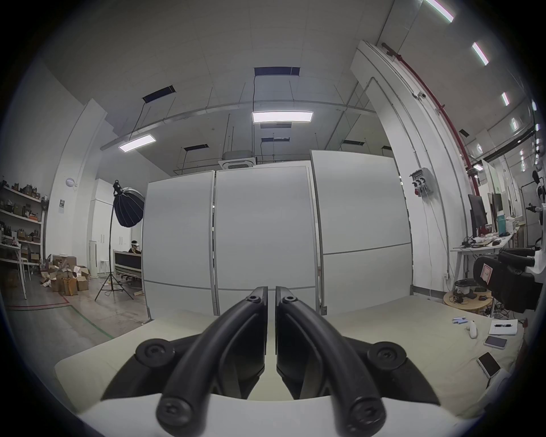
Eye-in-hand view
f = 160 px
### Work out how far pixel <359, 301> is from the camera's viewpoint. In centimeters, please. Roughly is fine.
The depth is 138 centimeters.

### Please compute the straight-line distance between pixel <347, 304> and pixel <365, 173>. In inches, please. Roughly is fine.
roughly 57 inches

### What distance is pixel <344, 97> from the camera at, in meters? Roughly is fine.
Depth: 4.05 meters.

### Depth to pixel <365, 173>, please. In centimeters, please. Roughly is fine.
It's 162 centimeters away.

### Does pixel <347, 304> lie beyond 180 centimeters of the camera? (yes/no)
no

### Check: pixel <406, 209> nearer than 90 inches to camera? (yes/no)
yes

